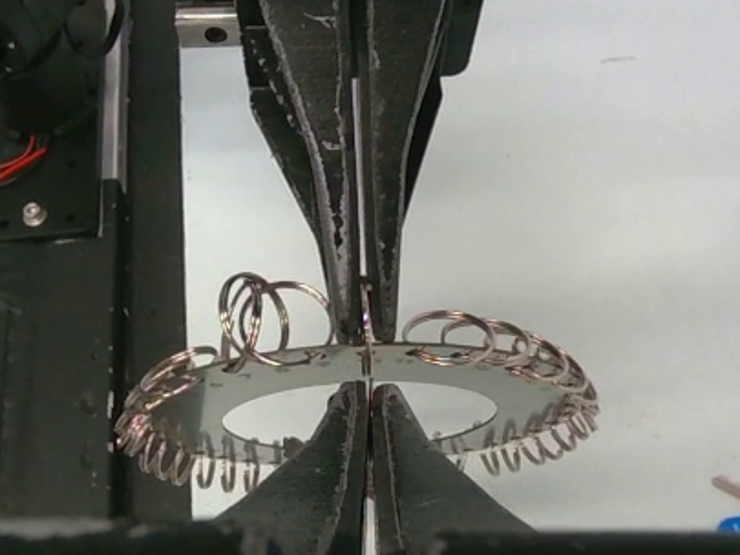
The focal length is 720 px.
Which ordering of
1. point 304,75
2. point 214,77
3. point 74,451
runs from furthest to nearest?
point 214,77
point 74,451
point 304,75

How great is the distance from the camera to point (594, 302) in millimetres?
435

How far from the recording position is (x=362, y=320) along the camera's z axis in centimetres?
15.7

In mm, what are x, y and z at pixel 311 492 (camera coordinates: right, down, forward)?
(-7, 27, 88)

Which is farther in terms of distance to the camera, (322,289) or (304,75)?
(322,289)

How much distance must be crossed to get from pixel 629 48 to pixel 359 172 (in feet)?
1.481

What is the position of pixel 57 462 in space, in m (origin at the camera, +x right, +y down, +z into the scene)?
(-0.166, 0.098, 0.373)

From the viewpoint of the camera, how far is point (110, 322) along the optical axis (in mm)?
412

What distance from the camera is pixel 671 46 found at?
53.5cm

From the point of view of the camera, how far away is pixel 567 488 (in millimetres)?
382

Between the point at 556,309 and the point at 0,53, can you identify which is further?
the point at 556,309

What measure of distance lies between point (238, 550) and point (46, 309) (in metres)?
0.420

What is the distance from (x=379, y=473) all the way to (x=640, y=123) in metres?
0.466

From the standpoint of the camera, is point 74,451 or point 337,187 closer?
point 337,187

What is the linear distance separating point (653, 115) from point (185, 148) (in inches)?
12.70

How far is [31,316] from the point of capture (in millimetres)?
411

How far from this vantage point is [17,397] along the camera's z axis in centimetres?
38.8

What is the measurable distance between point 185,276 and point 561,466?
0.245 metres

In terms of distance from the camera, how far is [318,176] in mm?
151

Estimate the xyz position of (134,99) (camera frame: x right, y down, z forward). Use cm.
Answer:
(-16.2, -12.2, 49.7)

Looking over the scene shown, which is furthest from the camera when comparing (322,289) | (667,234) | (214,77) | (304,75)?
(214,77)

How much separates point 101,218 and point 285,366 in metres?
0.325

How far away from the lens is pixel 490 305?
431mm
